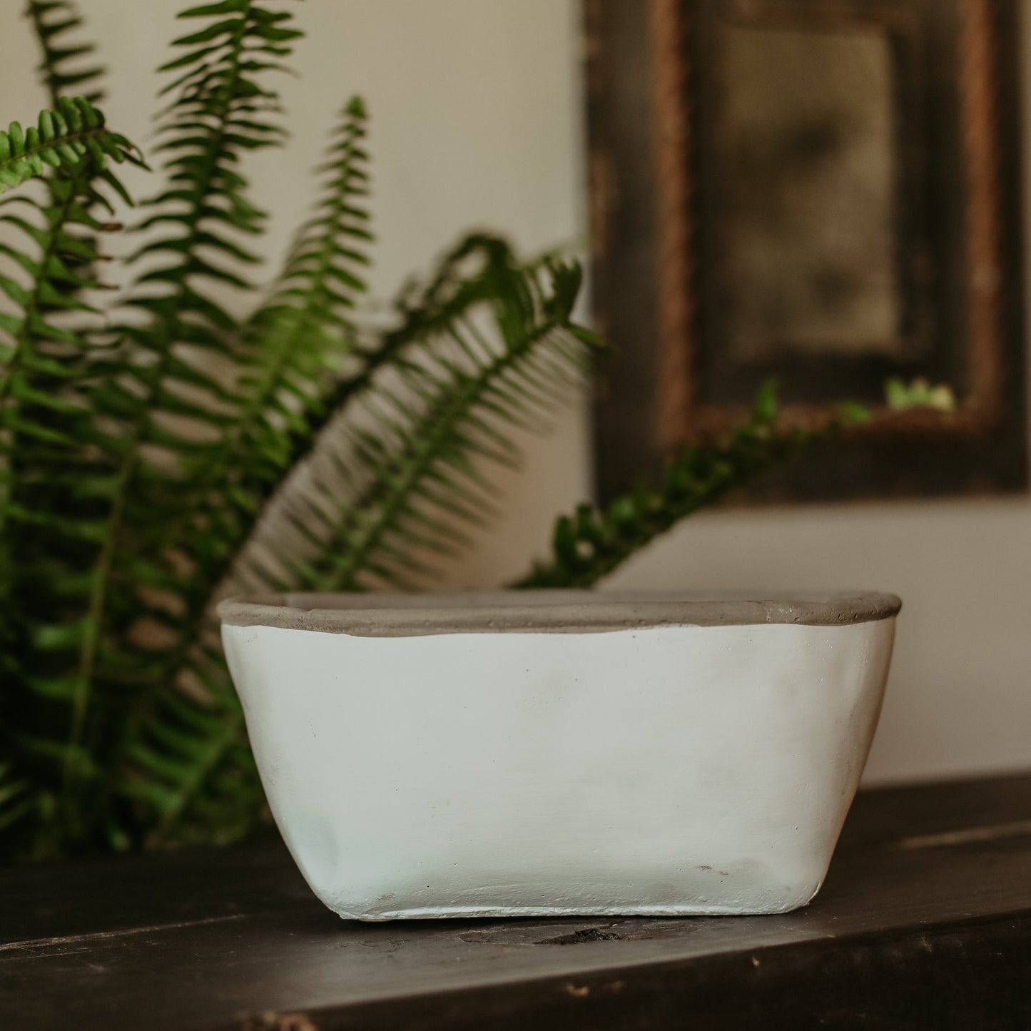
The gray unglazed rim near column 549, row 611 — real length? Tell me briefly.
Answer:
20.9 cm end to end.
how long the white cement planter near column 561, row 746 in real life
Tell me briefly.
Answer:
close to 19.0 cm
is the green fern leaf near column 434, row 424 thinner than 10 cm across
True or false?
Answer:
true
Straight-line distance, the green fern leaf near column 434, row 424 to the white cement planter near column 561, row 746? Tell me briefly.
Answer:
Best guess: 22.9 cm.
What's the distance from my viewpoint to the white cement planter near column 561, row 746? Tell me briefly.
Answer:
About 51.8 cm.
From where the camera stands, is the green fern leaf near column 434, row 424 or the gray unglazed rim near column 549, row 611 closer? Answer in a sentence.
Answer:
The gray unglazed rim is closer.
